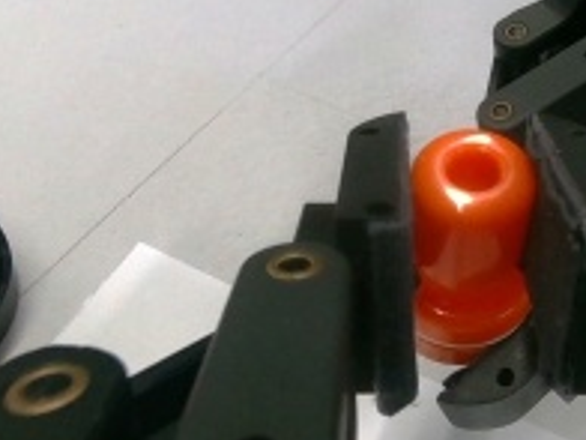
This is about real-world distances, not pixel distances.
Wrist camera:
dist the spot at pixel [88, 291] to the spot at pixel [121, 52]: 116 mm
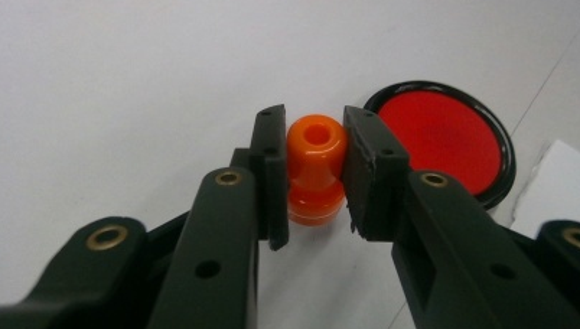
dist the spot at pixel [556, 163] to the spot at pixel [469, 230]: 122 mm
